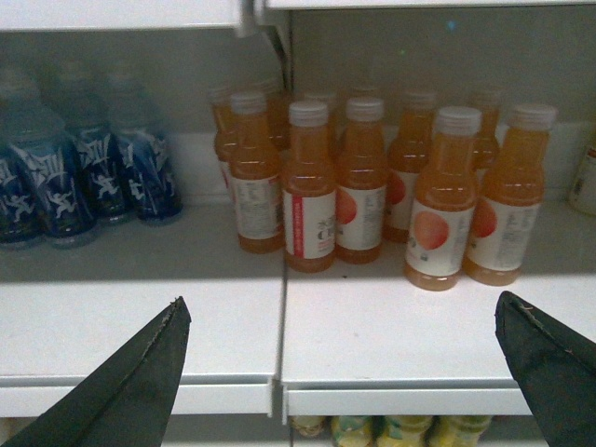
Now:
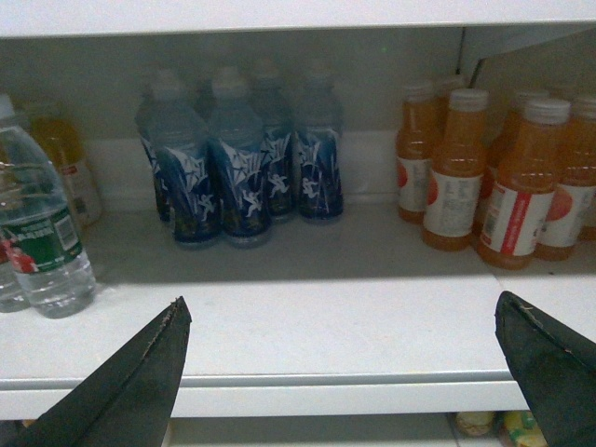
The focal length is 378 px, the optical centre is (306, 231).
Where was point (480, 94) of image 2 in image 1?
[255, 96]
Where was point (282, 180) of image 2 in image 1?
[109, 181]
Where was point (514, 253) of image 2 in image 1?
[305, 256]
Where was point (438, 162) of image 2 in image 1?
[232, 164]
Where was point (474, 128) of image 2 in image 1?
[256, 131]
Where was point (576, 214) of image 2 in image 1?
[364, 217]
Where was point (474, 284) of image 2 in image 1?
[258, 287]
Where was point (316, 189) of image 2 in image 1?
[141, 190]
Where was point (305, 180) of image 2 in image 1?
[131, 181]
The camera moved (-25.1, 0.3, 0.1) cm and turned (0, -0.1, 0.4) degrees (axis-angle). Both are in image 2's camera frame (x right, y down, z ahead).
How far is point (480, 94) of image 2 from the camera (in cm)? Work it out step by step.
Match in image 1: (255, 96)
Lens distortion: small
With the camera's turn undone = (255, 96) rotated by (0, 0.1, -0.4) degrees = (255, 96)
Disparity in x = 255 − 480 = -225 px
Pixels from centre = 255 − 306 = -51 px
Depth = (focal length × move right − pixels from centre × move ahead) ÷ disparity = (378 × (-25.1) − (-51) × 0.1) ÷ (-225) = (-9487.8 − (-5.1)) ÷ (-225) = -9482.7 ÷ (-225) = 42.1 cm
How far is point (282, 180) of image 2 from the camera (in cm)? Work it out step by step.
Match in image 1: (109, 181)
Lens distortion: small
With the camera's turn undone = (109, 181) rotated by (0, 0.1, -0.4) degrees = (109, 182)
Disparity in x = 109 − 282 = -173 px
Pixels from centre = 109 − 306 = -197 px
Depth = (focal length × move right − pixels from centre × move ahead) ÷ disparity = (378 × (-25.1) − (-197) × 0.1) ÷ (-173) = (-9487.8 − (-19.7)) ÷ (-173) = -9468.1 ÷ (-173) = 54.7 cm
